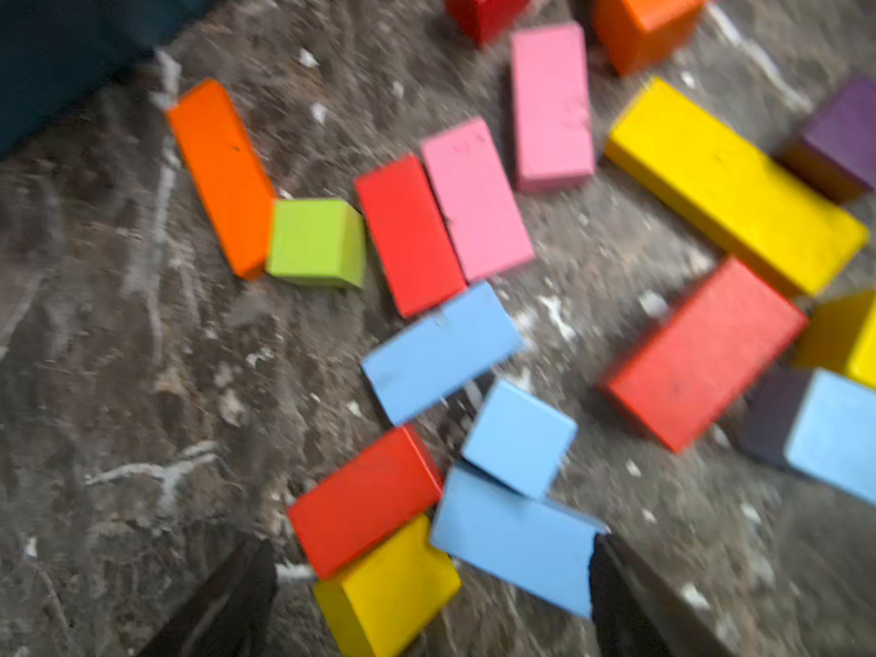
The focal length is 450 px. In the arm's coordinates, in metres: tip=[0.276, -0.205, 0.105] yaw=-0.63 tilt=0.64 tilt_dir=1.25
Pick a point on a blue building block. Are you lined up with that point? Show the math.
Blue building block: at (464, 338)
Where the gripper would land, going straight down: (470, 470)
Error right in the picture ≈ -0.001 m
Error up in the picture ≈ 0.047 m
Picture right, in the arm's axes = (cos(yaw), sin(yaw)) = (cos(-0.63), sin(-0.63)) = (0.808, -0.589)
Picture up, in the arm's axes = (-sin(yaw), cos(yaw)) = (0.589, 0.808)
Move = error right · picture right + error up · picture up = -0.001 · (0.808, -0.589) + 0.047 · (0.589, 0.808) = (0.027, 0.039) m
Target = tip + move = (0.276, -0.205) + (0.027, 0.039) = (0.303, -0.166) m
Length of the move = √(0.027² + 0.039²) = 0.047 m
Lined up (within 0.02 m)? 0.047 ≥ 0.02, so no
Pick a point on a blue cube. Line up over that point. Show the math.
Blue cube: at (824, 426)
Where the gripper would land, going straight down: (470, 470)
Error right in the picture ≈ 0.112 m
Error up in the picture ≈ 0.019 m
Picture right, in the arm's axes = (cos(yaw), sin(yaw)) = (cos(-0.63), sin(-0.63)) = (0.808, -0.589)
Picture up, in the arm's axes = (-sin(yaw), cos(yaw)) = (0.589, 0.808)
Move = error right · picture right + error up · picture up = 0.112 · (0.808, -0.589) + 0.019 · (0.589, 0.808) = (0.102, -0.051) m
Target = tip + move = (0.276, -0.205) + (0.102, -0.051) = (0.378, -0.256) m
Length of the move = √(0.102² + (-0.051)²) = 0.114 m
Lined up to begin with (within 0.02 m)? 0.114 ≥ 0.02, so no
